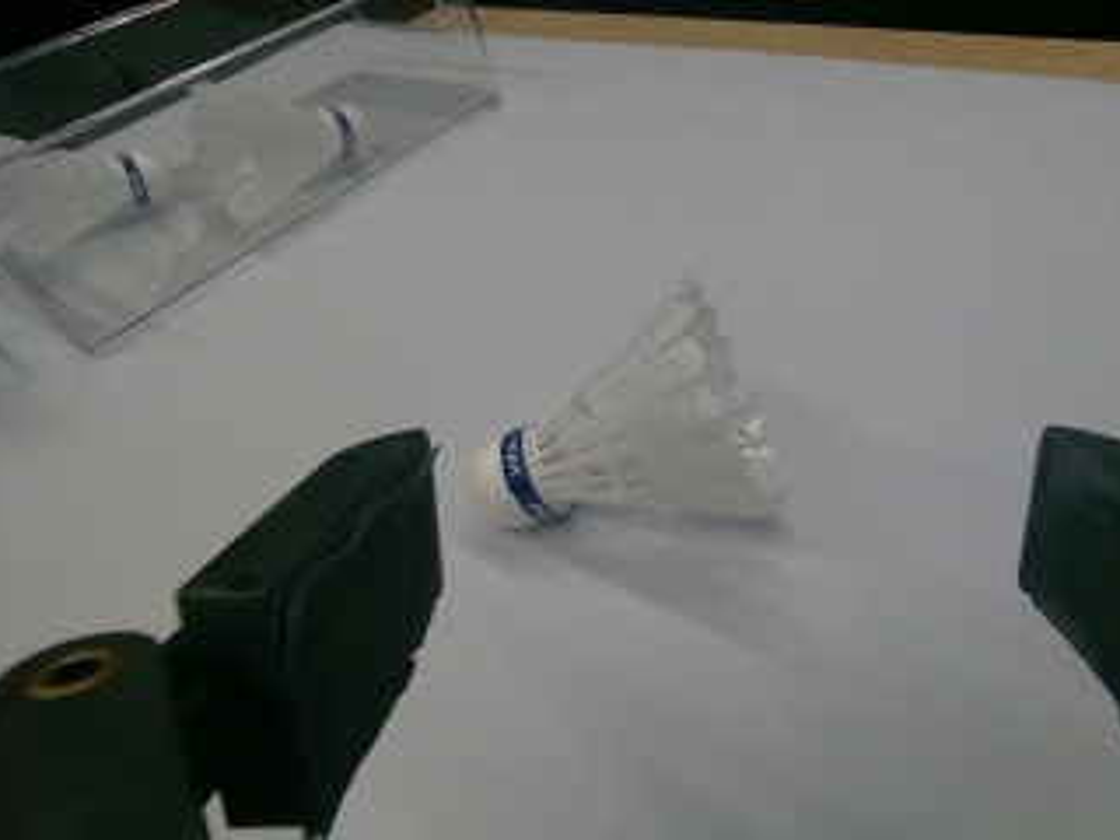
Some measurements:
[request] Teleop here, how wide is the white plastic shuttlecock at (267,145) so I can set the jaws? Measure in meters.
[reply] About 0.065 m
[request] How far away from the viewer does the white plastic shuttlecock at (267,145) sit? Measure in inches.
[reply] About 14.0 in
